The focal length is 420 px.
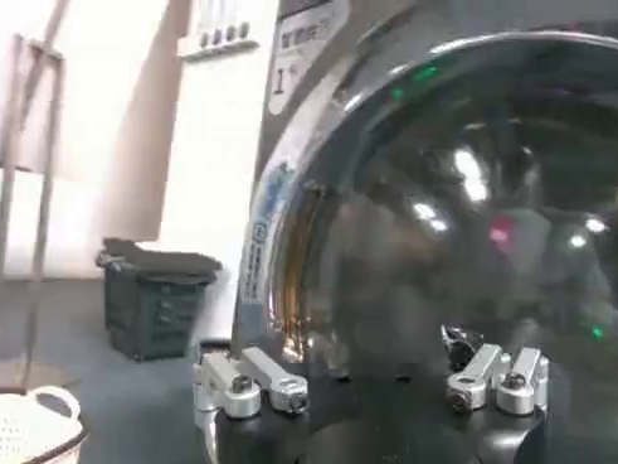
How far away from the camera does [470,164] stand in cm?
40.5

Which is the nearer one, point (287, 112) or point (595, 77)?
point (595, 77)

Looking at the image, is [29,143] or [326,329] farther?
[29,143]

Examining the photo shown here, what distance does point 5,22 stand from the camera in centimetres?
125.0

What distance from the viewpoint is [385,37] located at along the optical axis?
0.404 m

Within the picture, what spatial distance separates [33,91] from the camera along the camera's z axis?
1375 millimetres

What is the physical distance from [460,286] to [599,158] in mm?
170

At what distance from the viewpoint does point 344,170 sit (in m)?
0.462

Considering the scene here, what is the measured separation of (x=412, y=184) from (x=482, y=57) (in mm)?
140

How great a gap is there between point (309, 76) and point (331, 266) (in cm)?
23.0

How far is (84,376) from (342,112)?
137.8 cm

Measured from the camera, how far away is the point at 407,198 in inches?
17.47

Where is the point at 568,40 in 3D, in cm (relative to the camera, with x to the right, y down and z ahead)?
(19.9, -14.6, 30.3)

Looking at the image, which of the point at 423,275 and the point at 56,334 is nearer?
the point at 423,275

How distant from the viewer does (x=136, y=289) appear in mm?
1525

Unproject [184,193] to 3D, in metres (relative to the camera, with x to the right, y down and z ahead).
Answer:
(-0.624, -0.193, 2.175)

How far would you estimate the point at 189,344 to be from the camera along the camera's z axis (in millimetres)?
1662
